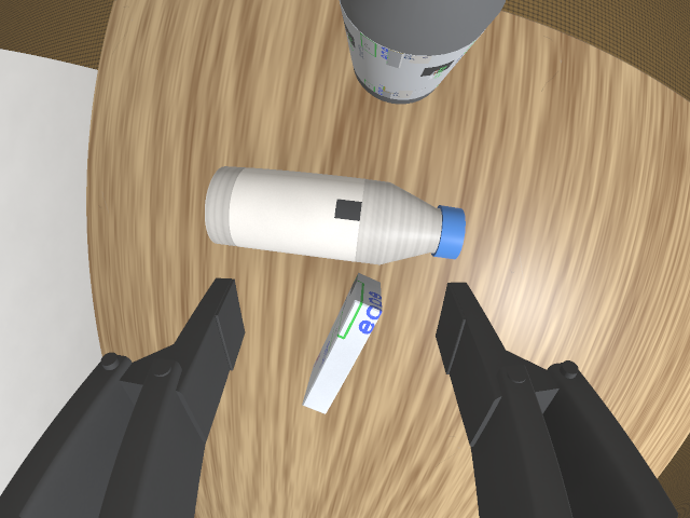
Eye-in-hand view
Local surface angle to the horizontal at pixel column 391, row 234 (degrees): 21
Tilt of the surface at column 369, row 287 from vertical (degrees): 0
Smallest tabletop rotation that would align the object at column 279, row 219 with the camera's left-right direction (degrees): 6
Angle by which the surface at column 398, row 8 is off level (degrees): 64
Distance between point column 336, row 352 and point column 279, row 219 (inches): 3.2
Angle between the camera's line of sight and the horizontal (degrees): 74
